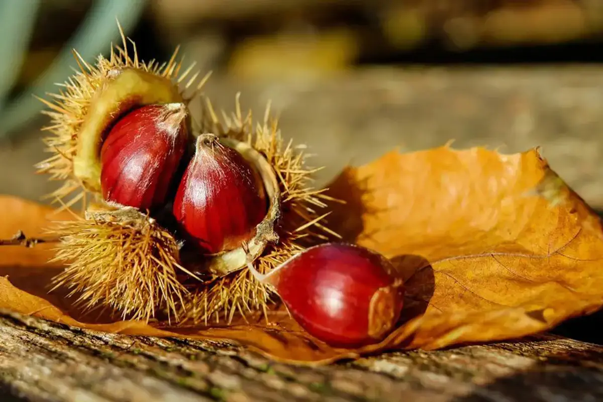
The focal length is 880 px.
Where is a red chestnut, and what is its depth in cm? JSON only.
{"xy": [339, 293], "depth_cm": 18.3}
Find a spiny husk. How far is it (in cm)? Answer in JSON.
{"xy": [289, 226], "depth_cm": 22.6}
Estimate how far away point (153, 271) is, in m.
0.203
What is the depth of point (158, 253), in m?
0.205
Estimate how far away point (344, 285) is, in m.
0.184
